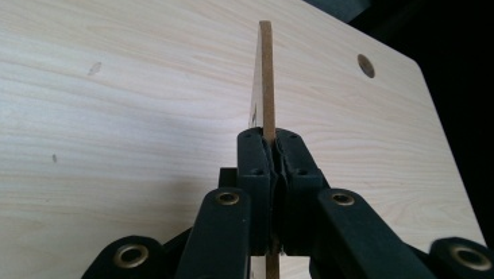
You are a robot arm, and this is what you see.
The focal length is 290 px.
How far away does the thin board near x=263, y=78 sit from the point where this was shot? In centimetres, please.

~11.4 cm

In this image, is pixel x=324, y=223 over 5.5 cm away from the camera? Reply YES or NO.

YES

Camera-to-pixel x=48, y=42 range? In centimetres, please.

~22.5 cm

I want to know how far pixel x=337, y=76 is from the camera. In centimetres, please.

~46.0 cm

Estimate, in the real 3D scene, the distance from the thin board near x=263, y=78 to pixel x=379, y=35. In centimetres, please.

~174.1 cm

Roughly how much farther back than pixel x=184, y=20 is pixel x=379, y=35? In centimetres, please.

~129.0 cm

